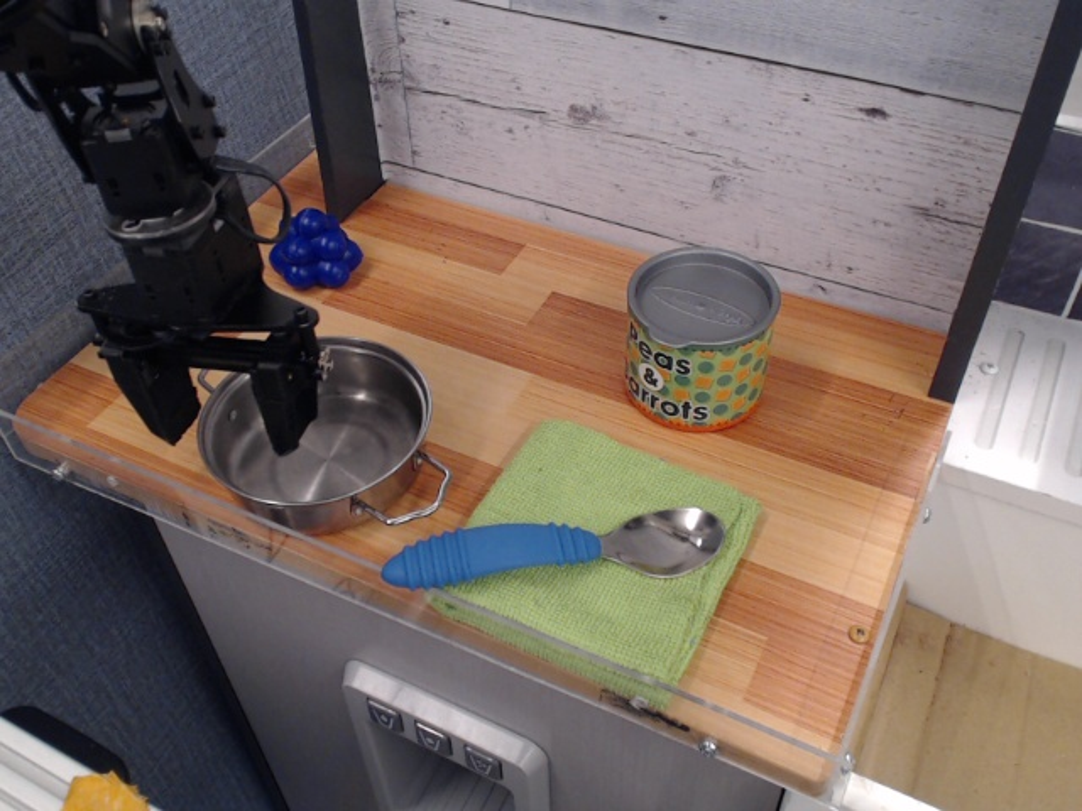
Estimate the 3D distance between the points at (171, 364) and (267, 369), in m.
0.053
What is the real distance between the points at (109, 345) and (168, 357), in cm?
2.3
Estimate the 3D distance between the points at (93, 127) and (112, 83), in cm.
2.8
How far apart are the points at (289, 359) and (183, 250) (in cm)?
5.8
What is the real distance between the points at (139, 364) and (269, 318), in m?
0.065
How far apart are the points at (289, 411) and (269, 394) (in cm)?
1.1
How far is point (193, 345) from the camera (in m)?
0.416
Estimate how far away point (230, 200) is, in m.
0.397
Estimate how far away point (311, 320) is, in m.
0.392
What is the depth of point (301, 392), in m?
0.434
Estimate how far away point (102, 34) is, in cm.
29.8
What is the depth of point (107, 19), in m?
0.298
